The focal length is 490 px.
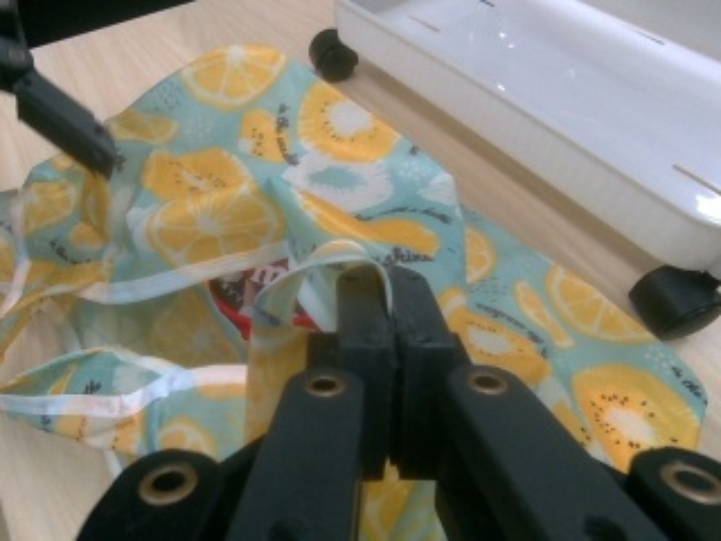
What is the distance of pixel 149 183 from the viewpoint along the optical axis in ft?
0.694

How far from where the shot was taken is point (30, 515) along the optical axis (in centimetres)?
20.8

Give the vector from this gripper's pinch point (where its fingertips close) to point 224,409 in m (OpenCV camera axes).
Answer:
(-0.061, 0.051, 0.093)

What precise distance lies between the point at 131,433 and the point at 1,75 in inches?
5.81

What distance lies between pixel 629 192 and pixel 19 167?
390mm

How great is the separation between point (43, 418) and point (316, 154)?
0.539ft

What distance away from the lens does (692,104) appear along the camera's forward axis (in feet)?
1.106

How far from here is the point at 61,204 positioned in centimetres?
23.9

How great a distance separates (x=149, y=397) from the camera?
0.683ft

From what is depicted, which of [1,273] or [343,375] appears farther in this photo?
[1,273]

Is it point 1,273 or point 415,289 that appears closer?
point 415,289

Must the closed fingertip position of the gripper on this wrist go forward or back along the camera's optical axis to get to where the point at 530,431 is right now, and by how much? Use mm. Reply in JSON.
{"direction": "back", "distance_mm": 50}

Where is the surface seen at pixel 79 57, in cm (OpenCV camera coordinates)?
(-25.1, -19.1, 42.1)

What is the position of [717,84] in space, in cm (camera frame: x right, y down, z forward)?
(24.5, -12.8, 35.0)

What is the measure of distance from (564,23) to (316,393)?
1.416 ft

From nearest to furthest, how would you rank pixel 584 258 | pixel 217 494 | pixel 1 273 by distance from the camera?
pixel 217 494 → pixel 1 273 → pixel 584 258

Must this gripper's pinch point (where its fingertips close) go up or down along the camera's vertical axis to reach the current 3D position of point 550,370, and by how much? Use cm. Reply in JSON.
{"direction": "down", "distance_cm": 3.5}

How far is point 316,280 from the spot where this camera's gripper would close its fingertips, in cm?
1.7

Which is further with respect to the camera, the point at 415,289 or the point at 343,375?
the point at 415,289

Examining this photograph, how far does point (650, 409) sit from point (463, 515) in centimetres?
17.7

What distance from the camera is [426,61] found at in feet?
1.030

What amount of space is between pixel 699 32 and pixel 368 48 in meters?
0.238

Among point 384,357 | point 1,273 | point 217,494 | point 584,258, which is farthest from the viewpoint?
point 584,258

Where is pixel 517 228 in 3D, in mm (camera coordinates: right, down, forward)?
(97, -26, 313)

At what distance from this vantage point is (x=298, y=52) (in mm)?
427

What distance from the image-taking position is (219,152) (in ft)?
0.706

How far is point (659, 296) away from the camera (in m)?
0.256
